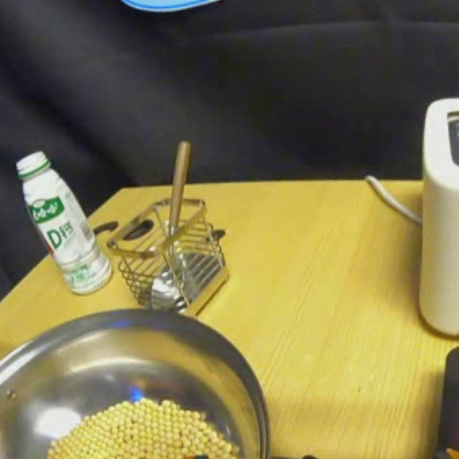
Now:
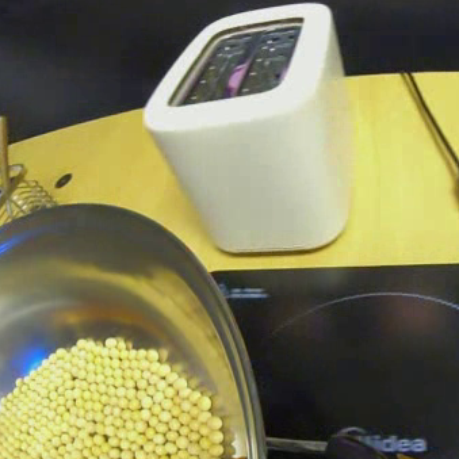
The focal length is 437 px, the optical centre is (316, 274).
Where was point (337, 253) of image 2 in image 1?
out of view
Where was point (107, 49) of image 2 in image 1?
[271, 111]
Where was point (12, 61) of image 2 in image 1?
[163, 98]
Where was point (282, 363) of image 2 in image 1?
out of view
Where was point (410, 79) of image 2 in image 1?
out of view
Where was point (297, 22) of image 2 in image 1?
out of view
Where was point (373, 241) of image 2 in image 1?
out of view
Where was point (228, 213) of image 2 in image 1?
out of view
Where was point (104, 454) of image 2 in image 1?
out of view
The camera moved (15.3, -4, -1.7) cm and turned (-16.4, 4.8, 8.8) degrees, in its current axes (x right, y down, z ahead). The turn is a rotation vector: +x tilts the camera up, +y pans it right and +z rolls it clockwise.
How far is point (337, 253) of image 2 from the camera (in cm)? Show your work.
In image 1: out of view, so can't triangulate
Depth ≈ 35.7 cm
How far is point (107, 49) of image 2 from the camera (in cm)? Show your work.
In image 1: (271, 111)
Lens distortion: too large to triangulate
Depth ≈ 55.2 cm
